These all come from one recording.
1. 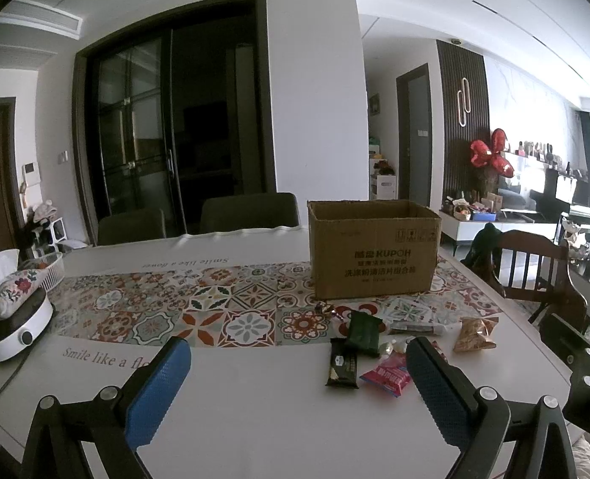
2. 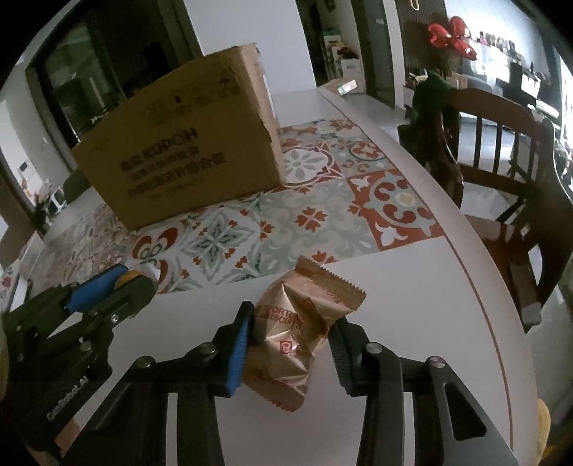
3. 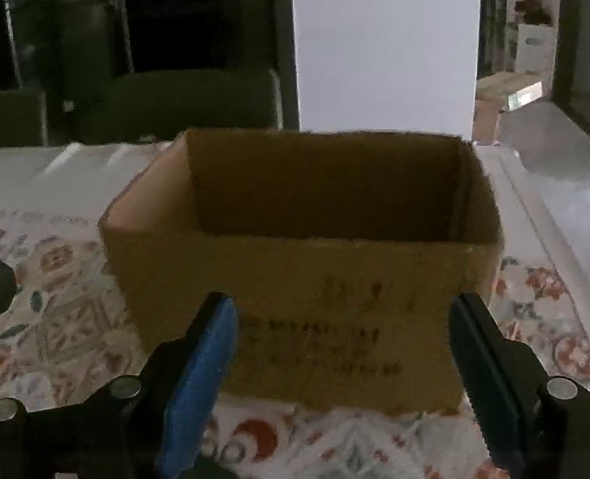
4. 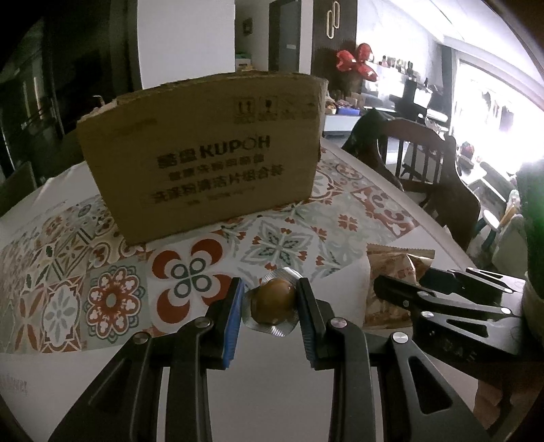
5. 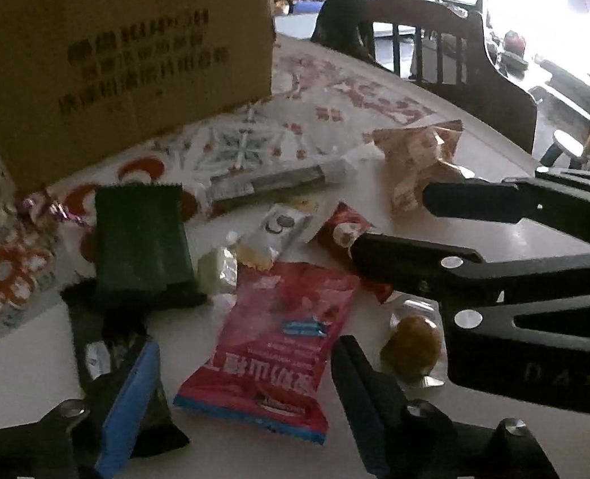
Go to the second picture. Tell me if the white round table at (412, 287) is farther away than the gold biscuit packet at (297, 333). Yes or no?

yes

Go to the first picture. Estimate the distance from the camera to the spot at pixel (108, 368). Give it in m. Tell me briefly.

That's 0.290 m.

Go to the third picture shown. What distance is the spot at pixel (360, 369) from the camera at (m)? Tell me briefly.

That's 0.271 m.

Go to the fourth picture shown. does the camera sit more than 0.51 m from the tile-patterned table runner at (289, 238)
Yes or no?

no

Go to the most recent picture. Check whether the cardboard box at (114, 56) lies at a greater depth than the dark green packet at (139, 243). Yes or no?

yes

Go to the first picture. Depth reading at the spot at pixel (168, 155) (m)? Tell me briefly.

1.588 m or so.

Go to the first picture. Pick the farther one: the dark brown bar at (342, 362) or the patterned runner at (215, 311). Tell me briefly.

The patterned runner is the farther one.

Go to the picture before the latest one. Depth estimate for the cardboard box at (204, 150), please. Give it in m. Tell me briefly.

It's roughly 0.163 m from the lens.

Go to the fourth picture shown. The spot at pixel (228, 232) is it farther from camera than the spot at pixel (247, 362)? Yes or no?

yes

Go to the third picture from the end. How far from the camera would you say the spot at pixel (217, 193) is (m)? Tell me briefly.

0.382 m, roughly.

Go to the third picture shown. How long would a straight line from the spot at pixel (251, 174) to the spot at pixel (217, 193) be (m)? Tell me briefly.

Just about 0.037 m.

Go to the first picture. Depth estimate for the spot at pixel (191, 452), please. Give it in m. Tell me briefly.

0.187 m or so.

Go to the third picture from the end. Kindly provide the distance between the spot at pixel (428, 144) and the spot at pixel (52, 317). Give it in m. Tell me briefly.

Best guess: 0.389 m.

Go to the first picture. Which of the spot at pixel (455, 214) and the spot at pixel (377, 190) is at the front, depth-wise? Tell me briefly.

The spot at pixel (455, 214) is in front.

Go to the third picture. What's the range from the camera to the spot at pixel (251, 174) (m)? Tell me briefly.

Maybe 0.366 m.

